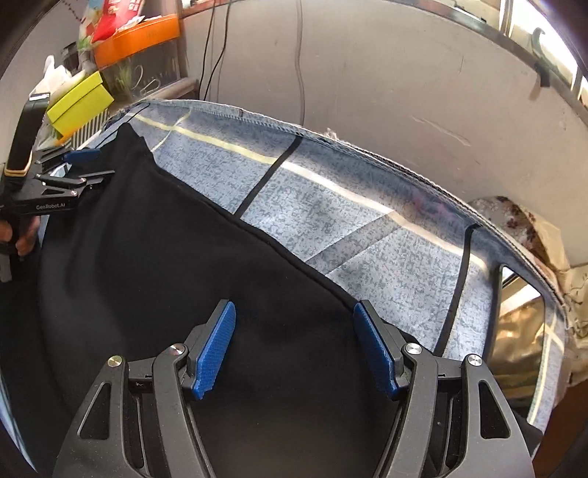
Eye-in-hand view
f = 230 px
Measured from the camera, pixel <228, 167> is 17.6 cm away.
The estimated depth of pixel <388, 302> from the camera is 12.2 cm.
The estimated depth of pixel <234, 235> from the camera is 14.2 cm.
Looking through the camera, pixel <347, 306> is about 11.9 cm away.
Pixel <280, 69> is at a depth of 33.8 cm.
